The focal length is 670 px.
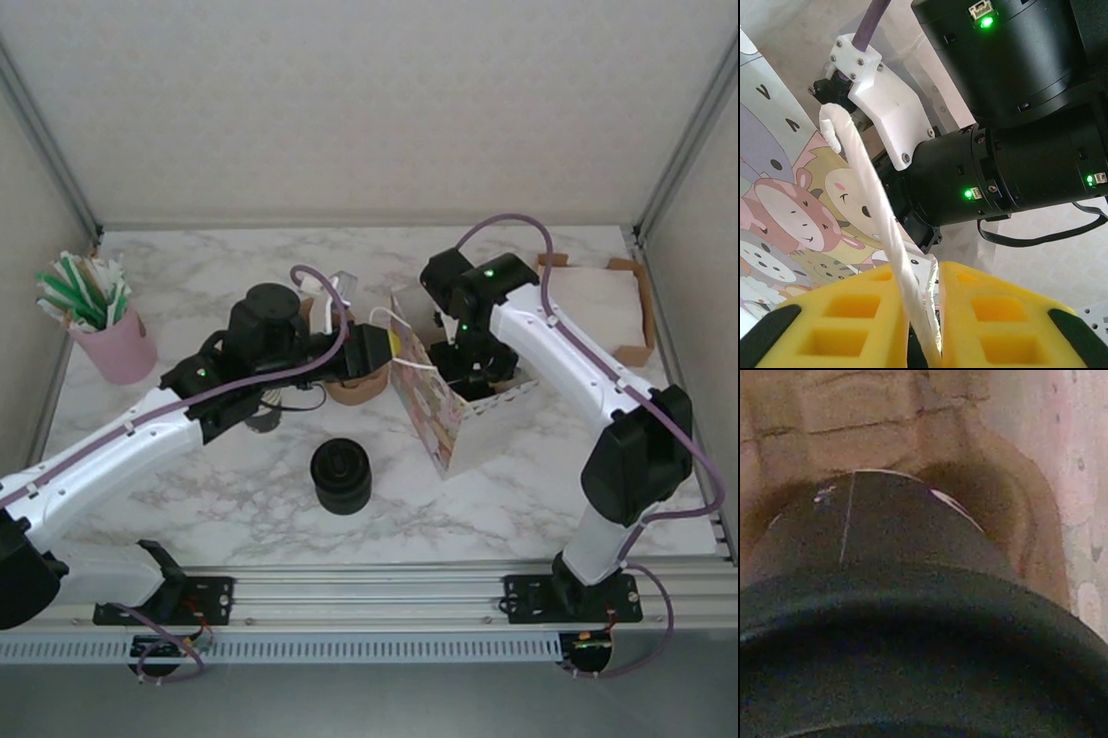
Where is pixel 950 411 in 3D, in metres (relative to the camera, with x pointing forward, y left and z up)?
(0.181, -0.007, 0.038)

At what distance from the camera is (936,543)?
112 mm

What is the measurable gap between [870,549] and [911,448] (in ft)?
0.271

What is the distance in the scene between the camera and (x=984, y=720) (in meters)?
0.069

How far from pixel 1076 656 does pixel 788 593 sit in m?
0.037

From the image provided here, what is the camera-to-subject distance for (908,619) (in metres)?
0.081

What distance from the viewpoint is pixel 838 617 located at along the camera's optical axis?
80mm

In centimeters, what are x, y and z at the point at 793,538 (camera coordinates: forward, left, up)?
(11.8, 2.4, 0.3)

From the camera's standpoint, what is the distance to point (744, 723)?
0.071 m

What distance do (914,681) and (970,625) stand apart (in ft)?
0.041

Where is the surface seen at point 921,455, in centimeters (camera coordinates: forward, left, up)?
(18.4, 0.1, 2.7)

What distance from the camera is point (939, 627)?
0.268 feet

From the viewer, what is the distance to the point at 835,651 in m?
0.078

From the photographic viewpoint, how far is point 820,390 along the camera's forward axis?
0.577 feet

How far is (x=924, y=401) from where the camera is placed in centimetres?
18.0
